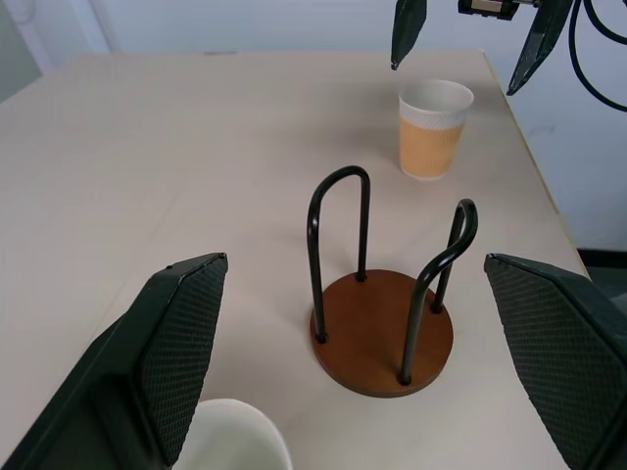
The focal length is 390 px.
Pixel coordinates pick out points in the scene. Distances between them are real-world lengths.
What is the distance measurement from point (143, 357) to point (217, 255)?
41mm

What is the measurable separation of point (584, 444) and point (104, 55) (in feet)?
3.050

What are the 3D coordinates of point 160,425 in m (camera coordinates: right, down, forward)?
(-0.026, 0.032, 0.065)

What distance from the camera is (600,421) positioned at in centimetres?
6.2

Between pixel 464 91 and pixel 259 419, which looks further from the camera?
pixel 464 91

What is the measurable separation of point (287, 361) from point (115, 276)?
18.2cm

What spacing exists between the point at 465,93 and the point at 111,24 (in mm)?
804

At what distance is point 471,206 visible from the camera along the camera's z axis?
190 mm

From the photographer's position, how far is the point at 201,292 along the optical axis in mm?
84

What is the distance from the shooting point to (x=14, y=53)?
87.1 centimetres

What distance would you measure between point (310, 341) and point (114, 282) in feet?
0.610

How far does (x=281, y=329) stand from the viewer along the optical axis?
0.293m

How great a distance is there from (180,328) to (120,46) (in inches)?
38.41

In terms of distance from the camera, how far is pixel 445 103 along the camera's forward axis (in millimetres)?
379

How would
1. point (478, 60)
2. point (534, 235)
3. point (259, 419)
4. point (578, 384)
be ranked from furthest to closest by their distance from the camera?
1. point (478, 60)
2. point (534, 235)
3. point (259, 419)
4. point (578, 384)

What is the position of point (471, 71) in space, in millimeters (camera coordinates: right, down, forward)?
(232, -244, 563)

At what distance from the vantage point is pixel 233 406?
15.3 cm

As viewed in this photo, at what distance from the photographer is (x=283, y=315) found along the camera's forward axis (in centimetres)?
30.1

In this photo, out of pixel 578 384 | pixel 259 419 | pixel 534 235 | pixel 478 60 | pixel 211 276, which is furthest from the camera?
pixel 478 60

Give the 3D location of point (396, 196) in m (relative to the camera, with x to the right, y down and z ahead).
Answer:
(0.083, -0.041, 0.388)

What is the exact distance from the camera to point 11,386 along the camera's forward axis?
0.280 m

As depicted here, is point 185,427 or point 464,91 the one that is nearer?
point 185,427

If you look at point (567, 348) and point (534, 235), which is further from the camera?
point (534, 235)
